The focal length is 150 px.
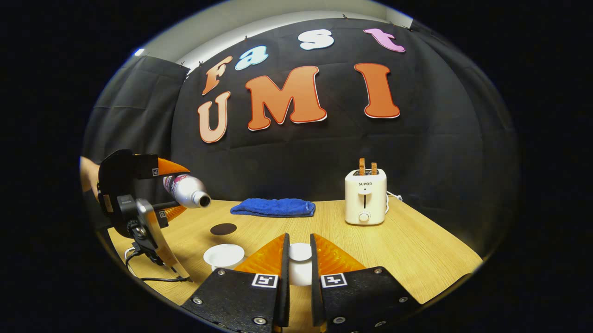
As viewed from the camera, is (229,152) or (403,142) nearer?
(403,142)

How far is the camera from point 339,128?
526mm

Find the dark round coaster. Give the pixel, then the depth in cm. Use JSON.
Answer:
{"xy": [223, 228], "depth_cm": 41.9}

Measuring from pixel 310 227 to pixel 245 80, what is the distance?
855 millimetres

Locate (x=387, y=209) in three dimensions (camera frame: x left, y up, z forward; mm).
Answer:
(-295, -146, 411)

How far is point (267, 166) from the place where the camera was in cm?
66.6

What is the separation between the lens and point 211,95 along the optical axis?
0.739m

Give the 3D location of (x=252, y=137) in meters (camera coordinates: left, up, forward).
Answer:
(0.213, 0.178, 0.661)

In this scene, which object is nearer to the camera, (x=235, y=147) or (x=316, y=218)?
(x=316, y=218)

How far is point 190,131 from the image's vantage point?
2.640 ft

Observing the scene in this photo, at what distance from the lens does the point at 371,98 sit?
1.448ft

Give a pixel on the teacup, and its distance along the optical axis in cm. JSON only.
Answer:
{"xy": [224, 255], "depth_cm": 19.1}

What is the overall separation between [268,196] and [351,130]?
499mm

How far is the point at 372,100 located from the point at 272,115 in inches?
16.77

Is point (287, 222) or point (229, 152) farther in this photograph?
point (229, 152)

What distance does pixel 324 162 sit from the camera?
58.4 centimetres

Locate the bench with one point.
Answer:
(416, 259)

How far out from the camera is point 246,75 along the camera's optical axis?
63.4 centimetres

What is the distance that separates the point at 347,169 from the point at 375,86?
0.398 meters

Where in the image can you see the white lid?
(300, 254)

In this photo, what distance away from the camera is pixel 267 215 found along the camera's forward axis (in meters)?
0.523
